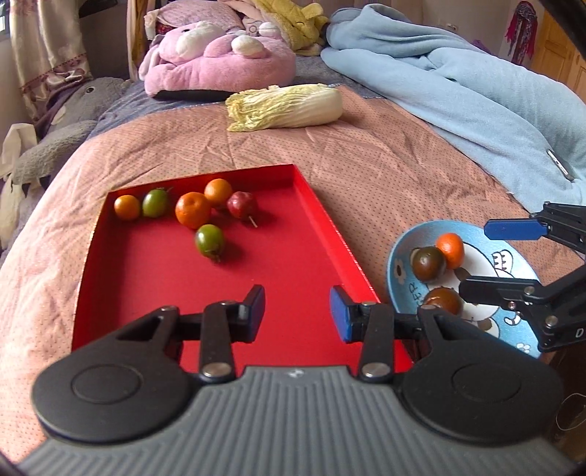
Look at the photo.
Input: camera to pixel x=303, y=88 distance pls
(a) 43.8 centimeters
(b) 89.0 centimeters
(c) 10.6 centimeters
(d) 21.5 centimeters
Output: a
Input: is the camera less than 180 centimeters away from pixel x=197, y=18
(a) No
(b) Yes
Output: b
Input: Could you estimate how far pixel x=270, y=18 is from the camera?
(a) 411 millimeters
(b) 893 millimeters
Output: b
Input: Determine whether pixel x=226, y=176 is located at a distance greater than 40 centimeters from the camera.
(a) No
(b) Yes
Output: a
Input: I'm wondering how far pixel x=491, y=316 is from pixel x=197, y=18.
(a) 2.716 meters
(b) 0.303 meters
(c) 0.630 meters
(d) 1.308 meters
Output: d
